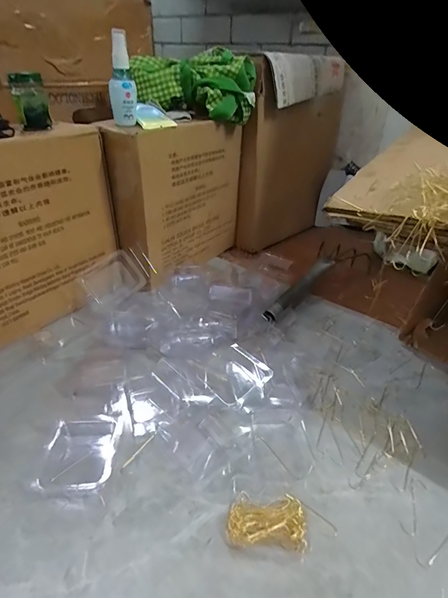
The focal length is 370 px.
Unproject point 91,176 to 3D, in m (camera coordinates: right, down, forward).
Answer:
(-0.205, -0.190, 0.570)

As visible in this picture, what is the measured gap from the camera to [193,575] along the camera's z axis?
0.309 meters

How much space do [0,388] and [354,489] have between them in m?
0.445

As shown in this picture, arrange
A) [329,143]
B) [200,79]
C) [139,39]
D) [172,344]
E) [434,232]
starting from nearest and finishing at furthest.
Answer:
1. [434,232]
2. [172,344]
3. [200,79]
4. [139,39]
5. [329,143]

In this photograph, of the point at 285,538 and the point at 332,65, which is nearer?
the point at 285,538

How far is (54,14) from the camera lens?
2.103ft

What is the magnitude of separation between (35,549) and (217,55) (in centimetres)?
74.1

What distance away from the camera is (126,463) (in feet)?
1.284

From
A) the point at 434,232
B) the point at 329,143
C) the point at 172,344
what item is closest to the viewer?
the point at 434,232

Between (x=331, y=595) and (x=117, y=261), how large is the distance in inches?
21.33

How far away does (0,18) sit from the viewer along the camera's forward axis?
2.012 feet

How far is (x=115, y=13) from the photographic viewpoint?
0.704m

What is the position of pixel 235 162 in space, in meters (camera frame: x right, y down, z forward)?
(0.024, -0.279, 0.755)

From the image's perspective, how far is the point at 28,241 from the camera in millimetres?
522

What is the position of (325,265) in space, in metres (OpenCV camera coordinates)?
(0.202, -0.067, 0.729)

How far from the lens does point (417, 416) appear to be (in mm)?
462

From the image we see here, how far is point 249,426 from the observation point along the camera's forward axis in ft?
1.421

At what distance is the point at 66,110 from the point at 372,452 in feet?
2.612

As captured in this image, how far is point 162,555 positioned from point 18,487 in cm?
16.3

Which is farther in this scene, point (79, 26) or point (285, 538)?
point (79, 26)

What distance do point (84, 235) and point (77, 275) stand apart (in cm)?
6.8

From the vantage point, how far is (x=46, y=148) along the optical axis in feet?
1.665

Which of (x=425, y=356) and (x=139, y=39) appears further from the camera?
(x=139, y=39)
